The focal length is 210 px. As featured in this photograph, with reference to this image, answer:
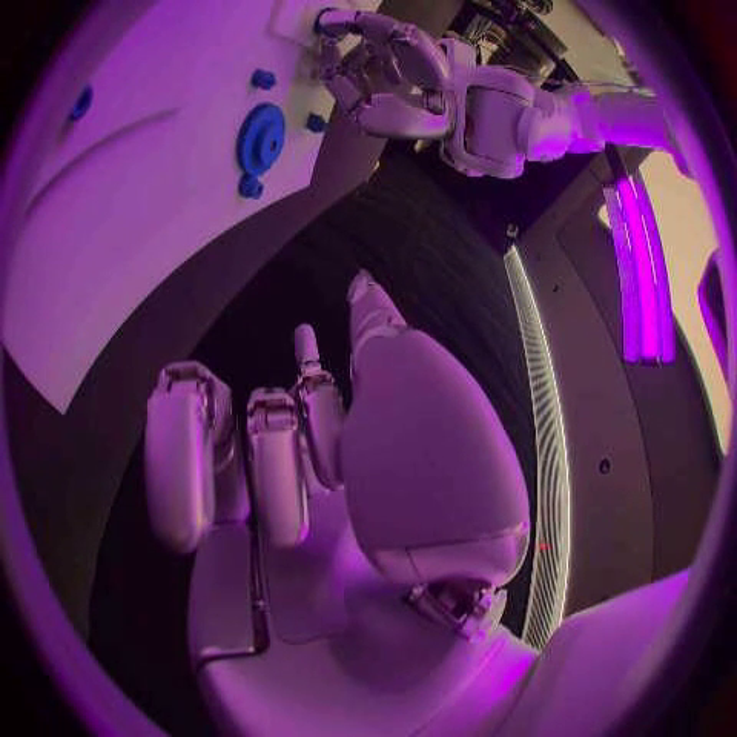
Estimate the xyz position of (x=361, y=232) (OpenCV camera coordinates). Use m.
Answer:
(-0.004, -0.610, 1.065)

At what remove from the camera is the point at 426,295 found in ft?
3.624

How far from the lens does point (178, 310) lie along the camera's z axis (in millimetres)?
173

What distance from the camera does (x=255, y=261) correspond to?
293 mm

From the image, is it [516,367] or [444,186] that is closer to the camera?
[516,367]

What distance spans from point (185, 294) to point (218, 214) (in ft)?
0.257

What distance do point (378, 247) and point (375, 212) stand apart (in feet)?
0.962

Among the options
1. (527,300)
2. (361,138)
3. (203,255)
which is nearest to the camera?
(203,255)

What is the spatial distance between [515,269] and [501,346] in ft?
4.015

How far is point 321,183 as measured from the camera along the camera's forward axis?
13.57 inches

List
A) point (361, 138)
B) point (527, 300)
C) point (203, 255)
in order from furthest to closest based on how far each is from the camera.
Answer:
1. point (527, 300)
2. point (361, 138)
3. point (203, 255)

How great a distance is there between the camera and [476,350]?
114.0 cm

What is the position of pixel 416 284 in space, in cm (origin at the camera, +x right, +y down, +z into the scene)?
(30.5, -37.7, 110.1)

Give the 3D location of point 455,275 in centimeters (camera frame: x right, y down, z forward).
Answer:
(65.7, -52.8, 132.3)

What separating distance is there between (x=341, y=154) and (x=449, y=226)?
1.644m

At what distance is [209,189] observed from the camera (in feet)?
0.423

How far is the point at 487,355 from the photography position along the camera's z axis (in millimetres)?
1178

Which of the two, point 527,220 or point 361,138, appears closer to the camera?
point 361,138

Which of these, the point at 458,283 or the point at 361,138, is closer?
the point at 361,138

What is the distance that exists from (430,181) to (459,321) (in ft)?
5.161

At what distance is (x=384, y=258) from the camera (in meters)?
1.060

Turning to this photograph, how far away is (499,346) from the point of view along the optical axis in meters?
1.282

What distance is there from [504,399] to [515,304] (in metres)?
1.099
